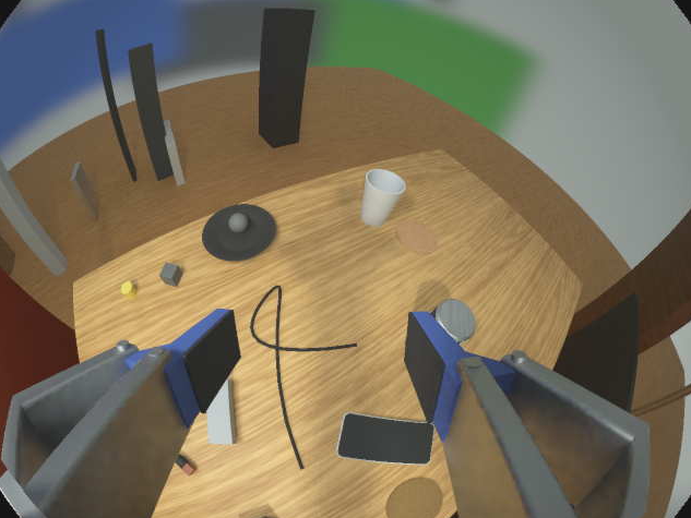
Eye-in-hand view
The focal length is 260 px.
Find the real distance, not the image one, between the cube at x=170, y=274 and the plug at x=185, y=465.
Straight-line distance, the cube at x=170, y=274 to the plug at x=185, y=465: 31.1 cm.
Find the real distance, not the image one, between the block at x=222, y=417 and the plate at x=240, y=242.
Straight-line distance, the block at x=222, y=417 to the plate at x=240, y=242: 32.0 cm.
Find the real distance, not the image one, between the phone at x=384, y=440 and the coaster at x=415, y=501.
Straight-line distance, the phone at x=384, y=440 to the coaster at x=415, y=501: 12.0 cm.
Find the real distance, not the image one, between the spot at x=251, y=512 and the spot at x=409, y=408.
Straight-line distance, the spot at x=251, y=512 to the spot at x=409, y=408: 29.1 cm.
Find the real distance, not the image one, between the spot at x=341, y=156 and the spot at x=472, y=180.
Straight-line distance, the spot at x=341, y=156 to the spot at x=472, y=180: 141.1 cm.
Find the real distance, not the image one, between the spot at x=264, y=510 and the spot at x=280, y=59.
Straight-line distance, the spot at x=264, y=510 to the spot at x=280, y=59: 206.4 cm.
